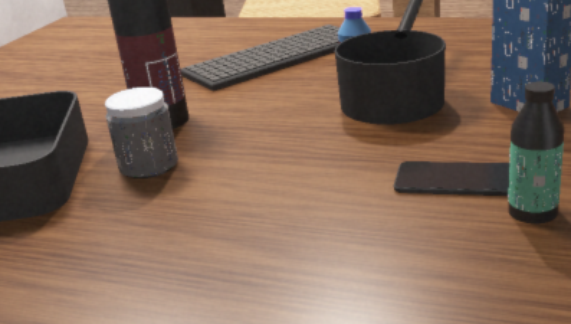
For this image, determine the depth of the jar near (141, 133). (Unit: centimeters) -> 101.5 cm
Distance, the phone near (453, 177) to the pot near (393, 82), in centimeters? -> 21.6 cm
Of the phone near (453, 177) and the pot near (393, 82), which sits deeper in the scene? -> the pot
Give the depth of pixel (78, 123) relative to the camera. (Unit: centimeters) -> 114.2 cm
Pixel (164, 88): less than 200 cm from camera? -> yep
nearer the camera? pixel (272, 28) or pixel (42, 212) -> pixel (42, 212)
